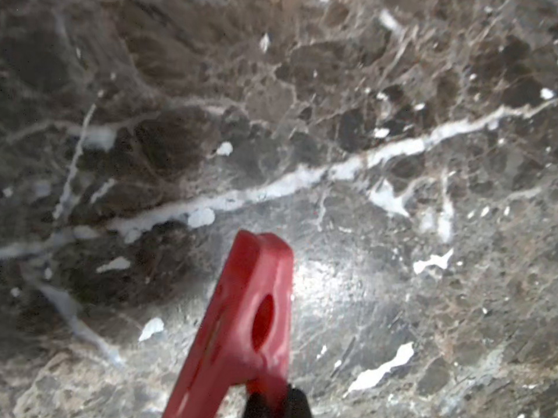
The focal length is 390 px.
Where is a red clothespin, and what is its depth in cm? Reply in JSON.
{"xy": [240, 345], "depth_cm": 7.8}
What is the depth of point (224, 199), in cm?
12.0
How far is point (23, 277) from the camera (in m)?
0.106
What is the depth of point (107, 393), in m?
0.121
